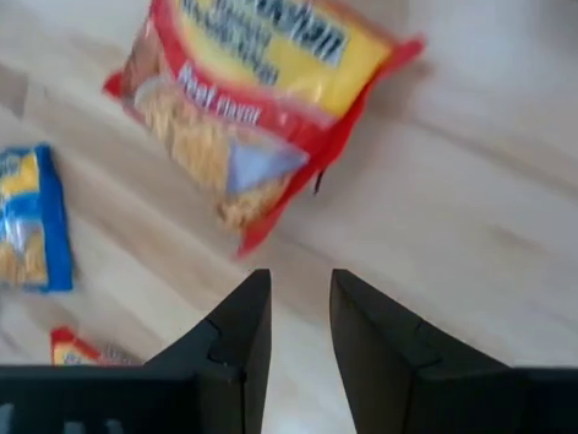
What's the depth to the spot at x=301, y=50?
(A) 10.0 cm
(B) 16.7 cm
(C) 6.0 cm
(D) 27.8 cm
B

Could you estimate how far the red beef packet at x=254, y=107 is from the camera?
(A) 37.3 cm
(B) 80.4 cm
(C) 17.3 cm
C

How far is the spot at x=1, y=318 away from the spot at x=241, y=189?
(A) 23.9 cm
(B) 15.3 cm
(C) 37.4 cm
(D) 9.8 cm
C

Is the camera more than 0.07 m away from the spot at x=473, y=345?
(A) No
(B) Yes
B

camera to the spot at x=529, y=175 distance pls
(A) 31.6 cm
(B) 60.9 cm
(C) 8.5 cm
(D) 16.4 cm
D

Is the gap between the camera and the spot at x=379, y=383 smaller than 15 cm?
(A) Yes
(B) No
A

